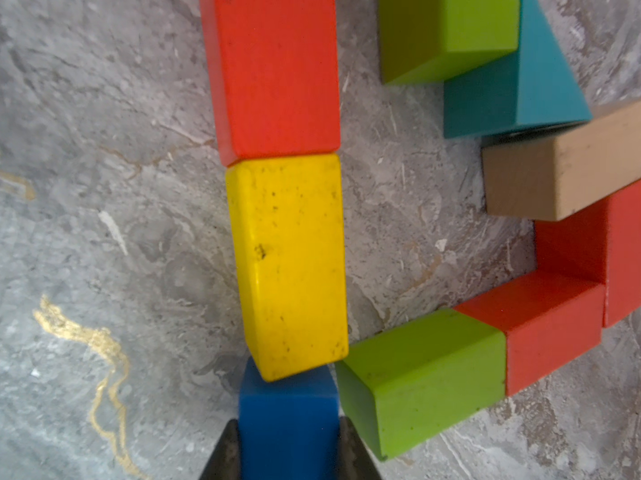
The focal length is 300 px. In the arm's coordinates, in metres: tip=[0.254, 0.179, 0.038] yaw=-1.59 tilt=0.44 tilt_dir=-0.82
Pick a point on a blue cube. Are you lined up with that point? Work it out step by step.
Blue cube: pixel (288, 409)
Spot straight below the gripper: (292, 436)
Error right in the picture: about -0.003 m
Error up in the picture: about 0.013 m
Picture right, in the arm's axes = (cos(yaw), sin(yaw)) = (cos(-1.59), sin(-1.59)) = (-0.019, -1.000)
Picture up, in the arm's axes = (-sin(yaw), cos(yaw)) = (1.000, -0.019)
Move = error right * picture right + error up * picture up = -0.003 * (-0.019, -1.000) + 0.013 * (1.000, -0.019) = (0.013, 0.003) m
Target = tip + move = (0.254, 0.179) + (0.013, 0.003) = (0.267, 0.182) m
Distance to move = sqrt(0.013^2 + 0.003^2) = 0.013 m
Lined up (within 0.02 m)? 0.013 < 0.02, so yes
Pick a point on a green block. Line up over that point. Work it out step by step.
Green block: pixel (423, 374)
Spot straight below the gripper: (292, 436)
Error right in the picture: about 0.050 m
Error up in the picture: about 0.011 m
Picture right, in the arm's axes = (cos(yaw), sin(yaw)) = (cos(-1.59), sin(-1.59)) = (-0.019, -1.000)
Picture up, in the arm's axes = (-sin(yaw), cos(yaw)) = (1.000, -0.019)
Move = error right * picture right + error up * picture up = 0.050 * (-0.019, -1.000) + 0.011 * (1.000, -0.019) = (0.010, -0.050) m
Target = tip + move = (0.254, 0.179) + (0.010, -0.050) = (0.264, 0.129) m
Distance to move = sqrt(0.010^2 + (-0.050)^2) = 0.051 m
Lined up to begin with (within 0.02 m)? 0.051 >= 0.02, so no
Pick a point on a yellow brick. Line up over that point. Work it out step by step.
Yellow brick: pixel (282, 193)
Spot straight below the gripper: (292, 436)
Error right in the picture: about -0.005 m
Error up in the picture: about 0.070 m
Picture right, in the arm's axes = (cos(yaw), sin(yaw)) = (cos(-1.59), sin(-1.59)) = (-0.019, -1.000)
Picture up, in the arm's axes = (-sin(yaw), cos(yaw)) = (1.000, -0.019)
Move = error right * picture right + error up * picture up = -0.005 * (-0.019, -1.000) + 0.070 * (1.000, -0.019) = (0.070, 0.004) m
Target = tip + move = (0.254, 0.179) + (0.070, 0.004) = (0.324, 0.183) m
Distance to move = sqrt(0.070^2 + 0.004^2) = 0.070 m
Lined up to begin with (within 0.02 m)? 0.070 >= 0.02, so no
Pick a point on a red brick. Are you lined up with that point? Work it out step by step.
Red brick: pixel (546, 309)
Spot straight below the gripper: (292, 436)
Error right in the picture: about 0.113 m
Error up in the picture: about 0.028 m
Picture right, in the arm's axes = (cos(yaw), sin(yaw)) = (cos(-1.59), sin(-1.59)) = (-0.019, -1.000)
Picture up, in the arm's axes = (-sin(yaw), cos(yaw)) = (1.000, -0.019)
Move = error right * picture right + error up * picture up = 0.113 * (-0.019, -1.000) + 0.028 * (1.000, -0.019) = (0.026, -0.114) m
Target = tip + move = (0.254, 0.179) + (0.026, -0.114) = (0.280, 0.065) m
Distance to move = sqrt(0.026^2 + (-0.114)^2) = 0.117 m
Lined up (within 0.02 m)? 0.117 >= 0.02, so no
